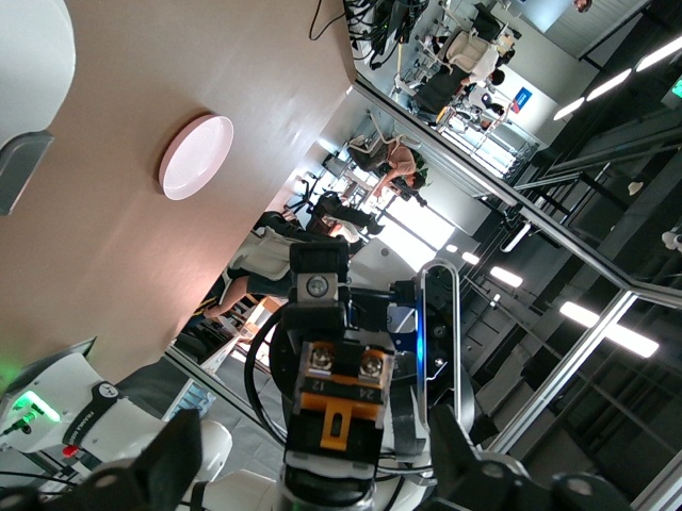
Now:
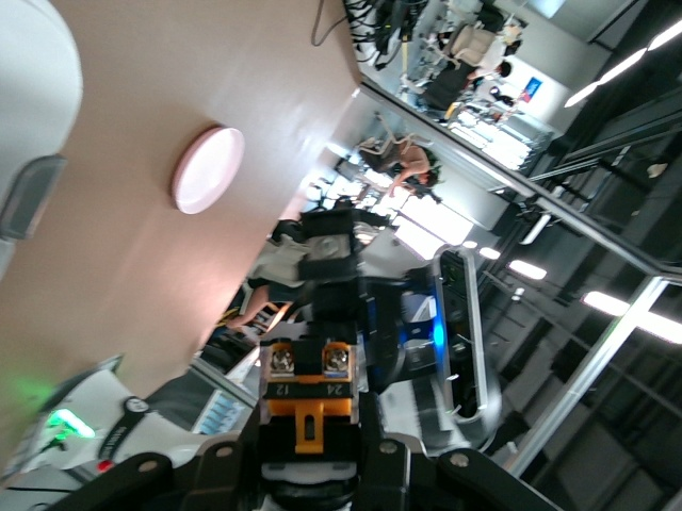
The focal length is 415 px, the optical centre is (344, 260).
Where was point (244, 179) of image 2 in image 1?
[232, 168]
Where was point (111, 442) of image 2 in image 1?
[78, 427]
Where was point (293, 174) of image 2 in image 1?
[281, 166]
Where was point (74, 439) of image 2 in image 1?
[39, 422]
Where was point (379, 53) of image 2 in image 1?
[375, 52]
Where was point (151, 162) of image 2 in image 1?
[139, 145]
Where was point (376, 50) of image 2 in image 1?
[372, 49]
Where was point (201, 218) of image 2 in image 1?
[186, 205]
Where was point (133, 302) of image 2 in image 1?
[111, 286]
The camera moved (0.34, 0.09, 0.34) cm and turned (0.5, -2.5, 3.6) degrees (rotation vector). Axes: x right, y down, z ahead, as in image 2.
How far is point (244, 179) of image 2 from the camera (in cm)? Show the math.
In image 1: (232, 168)
Lens distortion: small
Corrected for the turn = (232, 168) rotated by (-0.5, 2.5, -3.6) degrees = (246, 179)
Disparity in x = 246 - 244 = 2 px, too small to triangulate
Estimated depth ~ 100.8 cm
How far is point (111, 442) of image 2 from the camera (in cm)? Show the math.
In image 1: (78, 427)
Lens distortion: small
Corrected for the turn = (78, 427) rotated by (-0.5, 2.5, -3.6) degrees = (113, 442)
Disparity in x = 113 - 111 = 2 px, too small to triangulate
Estimated depth ~ 78.3 cm
